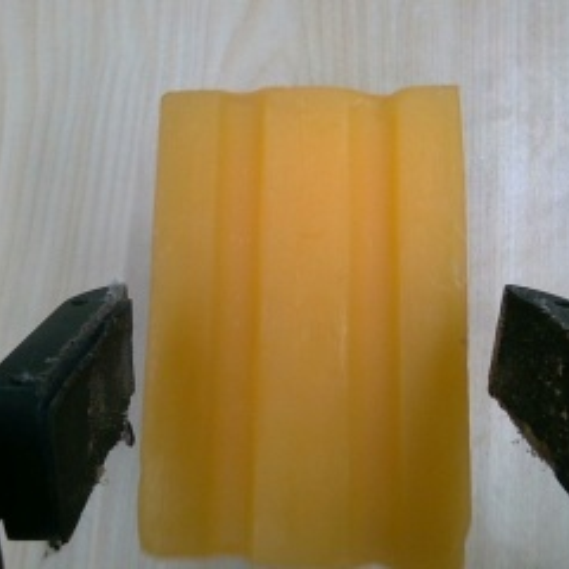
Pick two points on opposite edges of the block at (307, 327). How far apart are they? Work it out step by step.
Physical size: about 6.9 cm
Endpoints: (150, 327), (465, 327)
Apparent size = 465 - 150 = 315 px
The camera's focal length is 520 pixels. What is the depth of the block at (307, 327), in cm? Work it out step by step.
Depth = focal length * physical size / apparent size = 520 * 6.9 / 315 = 11.4 cm
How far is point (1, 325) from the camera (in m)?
0.211
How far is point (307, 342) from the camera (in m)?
0.112
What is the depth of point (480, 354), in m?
0.192
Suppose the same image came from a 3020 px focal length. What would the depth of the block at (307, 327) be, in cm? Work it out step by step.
Depth = focal length * physical size / apparent size = 3020 * 6.9 / 315 = 66.2 cm
